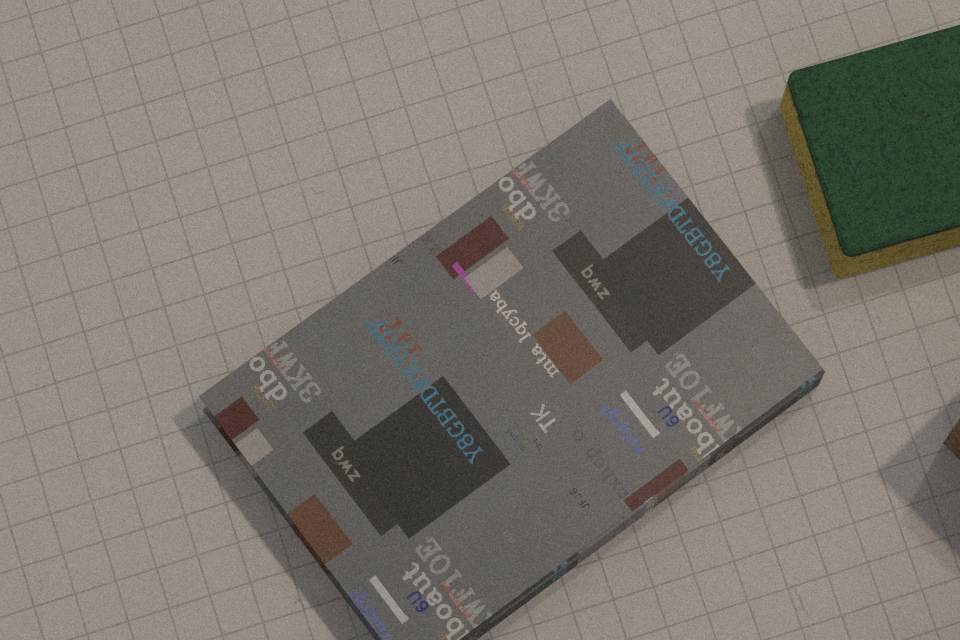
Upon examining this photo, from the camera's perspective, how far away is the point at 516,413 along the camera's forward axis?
1290 millimetres

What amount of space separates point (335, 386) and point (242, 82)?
0.12 metres

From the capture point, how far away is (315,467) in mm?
1285

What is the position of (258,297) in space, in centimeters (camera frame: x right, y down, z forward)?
(-7.8, -0.8, 132.2)

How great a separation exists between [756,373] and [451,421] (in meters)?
0.11

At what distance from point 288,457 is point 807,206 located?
20.8 cm

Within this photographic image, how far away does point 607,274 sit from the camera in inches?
51.25

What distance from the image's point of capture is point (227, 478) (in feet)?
4.29

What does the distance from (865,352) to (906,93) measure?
0.305 feet

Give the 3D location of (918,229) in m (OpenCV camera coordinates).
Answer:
(0.152, -0.031, 1.292)

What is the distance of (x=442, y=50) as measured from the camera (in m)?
1.34

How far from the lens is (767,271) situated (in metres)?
1.33

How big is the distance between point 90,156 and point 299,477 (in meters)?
0.14

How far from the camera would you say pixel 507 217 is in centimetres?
130.6

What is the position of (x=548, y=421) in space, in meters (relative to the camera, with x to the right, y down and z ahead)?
(0.024, 0.035, 1.289)

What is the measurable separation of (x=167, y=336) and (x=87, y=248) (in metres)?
0.04

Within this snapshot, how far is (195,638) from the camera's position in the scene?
4.246ft

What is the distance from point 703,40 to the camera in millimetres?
1346
